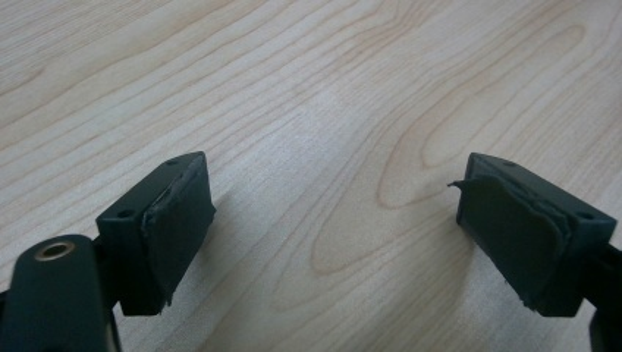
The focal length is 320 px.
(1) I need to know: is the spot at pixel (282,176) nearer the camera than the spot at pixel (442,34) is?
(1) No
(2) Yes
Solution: (2)
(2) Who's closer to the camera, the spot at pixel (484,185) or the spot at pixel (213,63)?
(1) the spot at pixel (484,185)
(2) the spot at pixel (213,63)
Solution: (1)
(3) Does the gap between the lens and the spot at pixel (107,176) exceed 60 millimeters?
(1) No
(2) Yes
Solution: (2)
